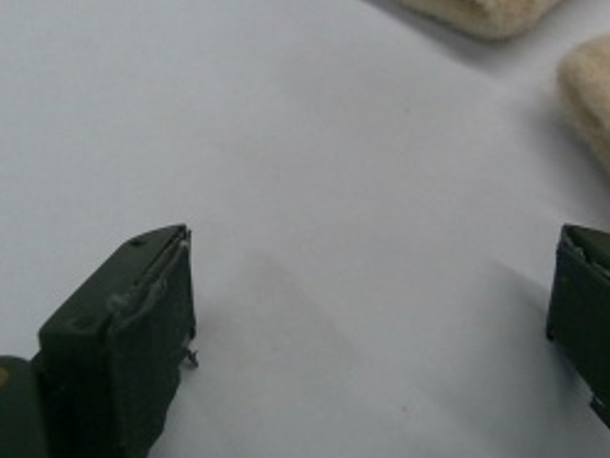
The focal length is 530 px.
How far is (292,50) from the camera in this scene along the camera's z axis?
0.488ft

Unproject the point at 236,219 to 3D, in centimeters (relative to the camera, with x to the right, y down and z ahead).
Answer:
(-1.6, -0.2, 12.3)

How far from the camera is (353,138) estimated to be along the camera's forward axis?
0.132 metres

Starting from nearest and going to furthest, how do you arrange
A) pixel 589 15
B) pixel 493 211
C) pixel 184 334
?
pixel 184 334 → pixel 493 211 → pixel 589 15

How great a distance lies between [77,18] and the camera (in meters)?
0.158

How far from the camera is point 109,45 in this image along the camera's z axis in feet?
0.499

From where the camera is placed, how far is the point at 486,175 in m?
0.126

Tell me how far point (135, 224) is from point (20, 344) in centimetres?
3.4

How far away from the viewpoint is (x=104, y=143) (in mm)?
135

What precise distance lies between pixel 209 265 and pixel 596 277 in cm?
7.6

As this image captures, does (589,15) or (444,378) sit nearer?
(444,378)

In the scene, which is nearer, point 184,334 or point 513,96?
point 184,334

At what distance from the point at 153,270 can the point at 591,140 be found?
94 millimetres

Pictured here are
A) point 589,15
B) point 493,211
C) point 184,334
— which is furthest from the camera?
point 589,15

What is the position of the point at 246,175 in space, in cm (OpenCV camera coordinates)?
(-1.4, -1.3, 12.9)

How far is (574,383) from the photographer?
10.1 cm

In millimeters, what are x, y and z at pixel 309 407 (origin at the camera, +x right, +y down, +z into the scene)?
(1, 34, 102)

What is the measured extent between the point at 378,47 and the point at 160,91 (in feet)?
0.199

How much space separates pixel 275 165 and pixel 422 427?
2.66 inches

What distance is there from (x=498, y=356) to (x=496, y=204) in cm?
3.6

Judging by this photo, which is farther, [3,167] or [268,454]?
[3,167]

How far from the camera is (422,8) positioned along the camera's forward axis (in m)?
0.146

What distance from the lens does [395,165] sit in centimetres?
12.8
